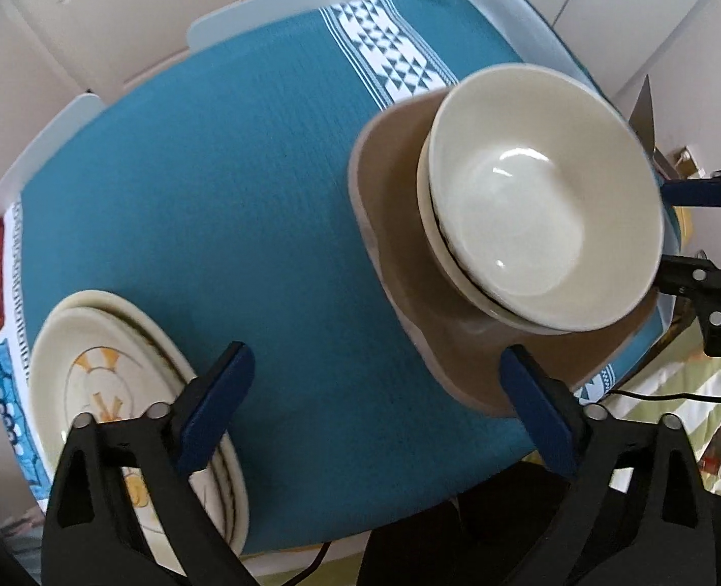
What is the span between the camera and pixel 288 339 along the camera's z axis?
167mm

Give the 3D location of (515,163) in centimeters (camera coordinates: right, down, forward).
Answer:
(7.8, -6.5, 13.4)

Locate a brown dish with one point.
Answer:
(392, 232)

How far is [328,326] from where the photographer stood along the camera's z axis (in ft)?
0.553

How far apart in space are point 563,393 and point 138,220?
0.256 metres

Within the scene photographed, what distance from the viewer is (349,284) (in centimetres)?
17.3

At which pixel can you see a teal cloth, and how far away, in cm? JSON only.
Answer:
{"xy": [224, 213], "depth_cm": 17.9}

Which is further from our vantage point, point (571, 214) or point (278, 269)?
point (278, 269)

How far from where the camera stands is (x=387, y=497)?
0.150 m

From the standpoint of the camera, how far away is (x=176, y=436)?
0.210 feet

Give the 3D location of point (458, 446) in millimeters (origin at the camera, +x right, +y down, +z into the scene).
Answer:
(54, 88, 155)

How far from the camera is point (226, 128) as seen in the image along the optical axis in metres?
0.187

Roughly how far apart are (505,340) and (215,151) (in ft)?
0.734

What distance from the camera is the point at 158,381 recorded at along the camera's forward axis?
130 mm

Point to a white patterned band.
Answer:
(392,58)

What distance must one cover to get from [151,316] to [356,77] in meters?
0.225

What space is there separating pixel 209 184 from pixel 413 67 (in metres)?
0.178

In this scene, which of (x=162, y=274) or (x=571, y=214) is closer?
(x=571, y=214)

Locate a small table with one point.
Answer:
[123, 101]

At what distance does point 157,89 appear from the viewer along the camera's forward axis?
0.613ft
